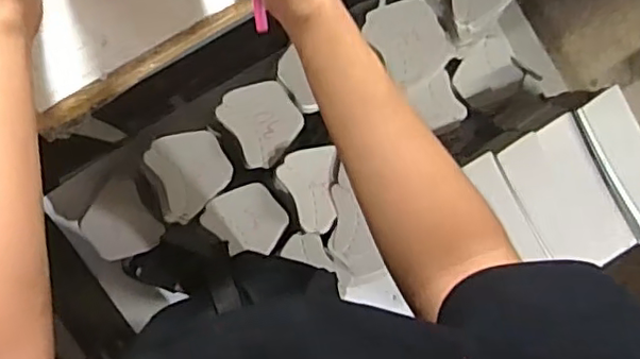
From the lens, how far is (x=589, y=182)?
142.8 centimetres

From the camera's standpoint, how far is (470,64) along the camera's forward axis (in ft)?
4.837

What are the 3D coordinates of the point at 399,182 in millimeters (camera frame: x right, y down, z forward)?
(54, 2, 459)

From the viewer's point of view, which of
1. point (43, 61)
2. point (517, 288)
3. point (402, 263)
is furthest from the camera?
point (43, 61)

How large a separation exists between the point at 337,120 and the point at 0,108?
0.233 metres

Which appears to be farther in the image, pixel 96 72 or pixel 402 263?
pixel 96 72

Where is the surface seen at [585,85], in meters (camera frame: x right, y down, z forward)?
(0.643, -0.228, 1.683)

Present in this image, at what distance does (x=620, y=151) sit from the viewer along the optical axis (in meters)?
1.409

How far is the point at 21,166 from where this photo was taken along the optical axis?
1.210 feet

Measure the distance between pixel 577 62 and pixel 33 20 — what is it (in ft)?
4.924

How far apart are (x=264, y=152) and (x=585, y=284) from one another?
0.846 meters

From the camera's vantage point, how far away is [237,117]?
47.65 inches

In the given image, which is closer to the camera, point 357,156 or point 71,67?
point 357,156

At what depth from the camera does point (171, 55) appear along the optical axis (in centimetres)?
56.6

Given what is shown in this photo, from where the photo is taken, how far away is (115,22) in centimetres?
54.9

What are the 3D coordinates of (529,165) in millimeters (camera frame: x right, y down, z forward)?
(432, -27, 1406)

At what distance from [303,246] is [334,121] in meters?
0.801

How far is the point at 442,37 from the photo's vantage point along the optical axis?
4.354 feet

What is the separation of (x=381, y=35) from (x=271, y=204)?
0.385 metres

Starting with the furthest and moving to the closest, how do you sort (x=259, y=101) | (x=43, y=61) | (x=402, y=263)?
(x=259, y=101)
(x=43, y=61)
(x=402, y=263)

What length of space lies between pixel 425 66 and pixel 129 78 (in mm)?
856

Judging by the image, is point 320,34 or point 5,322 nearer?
point 5,322

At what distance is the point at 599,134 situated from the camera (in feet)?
4.602
